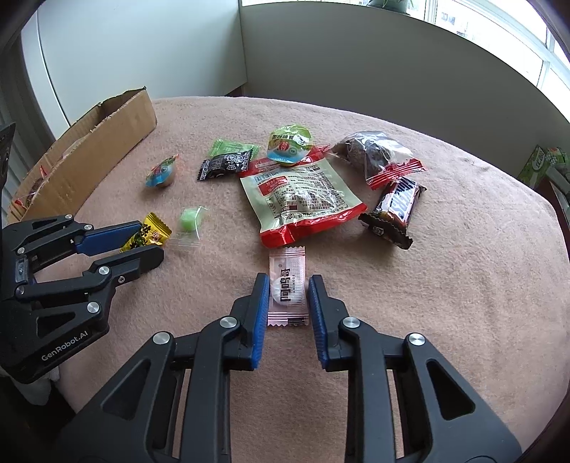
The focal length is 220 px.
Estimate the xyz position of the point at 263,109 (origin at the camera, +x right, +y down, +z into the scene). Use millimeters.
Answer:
(-29, -150, 257)

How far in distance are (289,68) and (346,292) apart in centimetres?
74.3

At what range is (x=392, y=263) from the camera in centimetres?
13.3

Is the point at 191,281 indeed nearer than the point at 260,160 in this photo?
Yes

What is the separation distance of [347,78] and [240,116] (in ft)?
1.684

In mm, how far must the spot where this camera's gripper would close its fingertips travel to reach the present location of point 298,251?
22

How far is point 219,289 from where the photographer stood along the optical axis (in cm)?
12.6

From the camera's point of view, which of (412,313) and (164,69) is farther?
(164,69)

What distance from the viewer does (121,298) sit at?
118mm

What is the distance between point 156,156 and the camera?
8.39 inches

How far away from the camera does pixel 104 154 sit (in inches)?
7.39

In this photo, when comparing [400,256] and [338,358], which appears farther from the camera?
[400,256]

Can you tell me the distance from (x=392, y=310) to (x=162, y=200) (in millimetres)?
197

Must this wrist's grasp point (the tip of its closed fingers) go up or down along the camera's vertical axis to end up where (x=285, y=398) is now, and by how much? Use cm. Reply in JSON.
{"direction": "down", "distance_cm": 5.4}

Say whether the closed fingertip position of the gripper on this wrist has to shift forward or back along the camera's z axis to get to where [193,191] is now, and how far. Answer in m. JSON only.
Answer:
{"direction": "forward", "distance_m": 0.049}

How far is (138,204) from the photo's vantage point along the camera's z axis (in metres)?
0.171

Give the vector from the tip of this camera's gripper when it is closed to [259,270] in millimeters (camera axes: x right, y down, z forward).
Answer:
(-17, -8, 4)

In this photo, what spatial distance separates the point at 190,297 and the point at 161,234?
0.177 feet

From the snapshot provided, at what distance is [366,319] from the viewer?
0.366 feet

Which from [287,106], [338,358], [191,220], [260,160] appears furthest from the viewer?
[287,106]

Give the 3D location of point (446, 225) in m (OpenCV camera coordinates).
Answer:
(0.134, 0.000, 0.147)

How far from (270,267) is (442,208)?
0.156 meters

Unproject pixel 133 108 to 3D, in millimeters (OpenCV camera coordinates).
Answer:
(-196, -150, 203)

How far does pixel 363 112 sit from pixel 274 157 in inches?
24.39

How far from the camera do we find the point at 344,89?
594 millimetres

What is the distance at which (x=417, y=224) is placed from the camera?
0.150 m

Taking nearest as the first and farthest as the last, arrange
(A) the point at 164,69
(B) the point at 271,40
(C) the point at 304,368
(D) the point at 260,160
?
(C) the point at 304,368
(D) the point at 260,160
(A) the point at 164,69
(B) the point at 271,40
